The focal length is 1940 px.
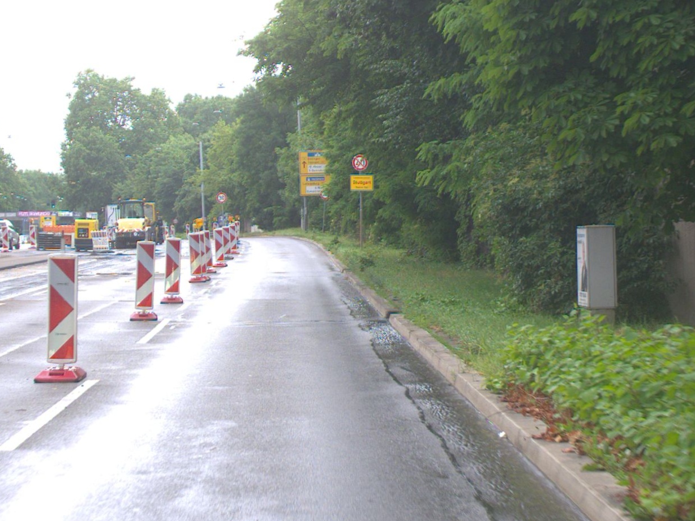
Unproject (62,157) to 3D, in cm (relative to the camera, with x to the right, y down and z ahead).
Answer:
(-285, -102, 1933)

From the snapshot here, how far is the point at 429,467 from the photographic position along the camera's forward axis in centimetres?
1223

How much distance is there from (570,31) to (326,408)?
793cm

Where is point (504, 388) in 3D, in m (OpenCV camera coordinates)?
(1.32, 1.07, 16.37)

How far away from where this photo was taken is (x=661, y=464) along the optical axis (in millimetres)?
10921

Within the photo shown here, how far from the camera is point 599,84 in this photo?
73.2 ft

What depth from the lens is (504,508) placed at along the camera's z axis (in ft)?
34.5

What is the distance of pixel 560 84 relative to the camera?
22737 millimetres

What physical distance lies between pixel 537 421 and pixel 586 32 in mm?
9383

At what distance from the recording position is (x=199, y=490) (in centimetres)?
1122

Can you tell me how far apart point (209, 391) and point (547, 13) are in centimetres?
734

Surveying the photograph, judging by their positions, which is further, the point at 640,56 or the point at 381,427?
the point at 640,56

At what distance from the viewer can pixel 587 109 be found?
22215mm

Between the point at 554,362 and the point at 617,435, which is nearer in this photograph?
the point at 617,435

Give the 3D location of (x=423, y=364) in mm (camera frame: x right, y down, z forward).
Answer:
(803, 1096, 20656)

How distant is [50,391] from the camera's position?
17495 mm

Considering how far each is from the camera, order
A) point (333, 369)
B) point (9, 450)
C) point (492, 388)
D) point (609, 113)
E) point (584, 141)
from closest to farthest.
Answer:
point (9, 450) < point (492, 388) < point (333, 369) < point (609, 113) < point (584, 141)

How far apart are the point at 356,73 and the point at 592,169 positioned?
27115 millimetres

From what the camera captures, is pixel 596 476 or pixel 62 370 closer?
pixel 596 476

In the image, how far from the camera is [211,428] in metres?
14.5

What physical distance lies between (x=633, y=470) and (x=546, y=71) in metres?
12.6

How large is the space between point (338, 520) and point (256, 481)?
154 cm

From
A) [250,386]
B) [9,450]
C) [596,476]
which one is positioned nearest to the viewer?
[596,476]
